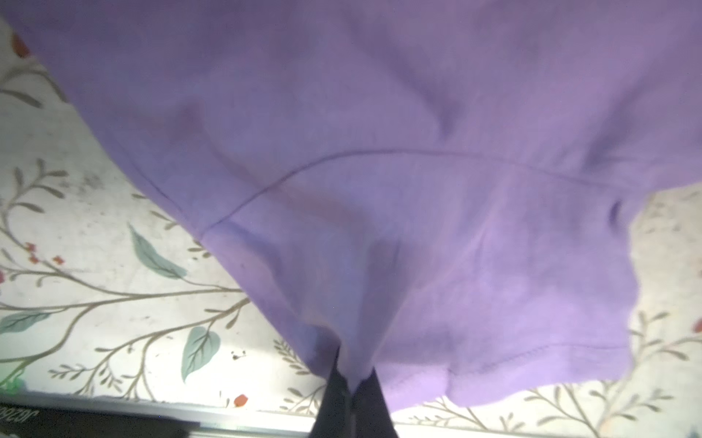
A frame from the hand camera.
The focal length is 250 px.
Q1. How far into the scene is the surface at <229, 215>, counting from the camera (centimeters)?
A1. 9.7 centimeters

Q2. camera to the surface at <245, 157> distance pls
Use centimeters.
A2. 9.1 centimeters

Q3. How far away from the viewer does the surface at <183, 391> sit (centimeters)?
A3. 12.2 centimeters

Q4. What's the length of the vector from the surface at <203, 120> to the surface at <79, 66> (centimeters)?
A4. 4.2 centimeters

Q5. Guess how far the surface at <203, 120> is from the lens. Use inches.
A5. 3.4 inches

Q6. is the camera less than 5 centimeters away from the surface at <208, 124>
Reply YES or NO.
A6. NO

